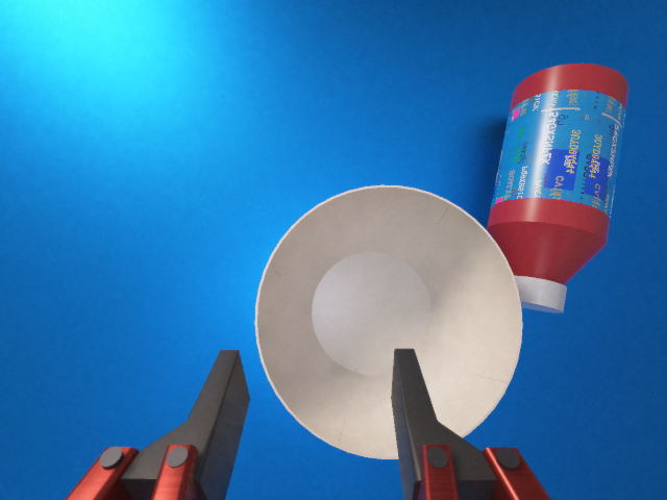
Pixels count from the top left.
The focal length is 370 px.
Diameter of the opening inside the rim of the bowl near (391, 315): 12.0 cm
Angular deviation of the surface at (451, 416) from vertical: 15 deg
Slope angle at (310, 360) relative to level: 55 deg
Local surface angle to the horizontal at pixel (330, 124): 0 deg
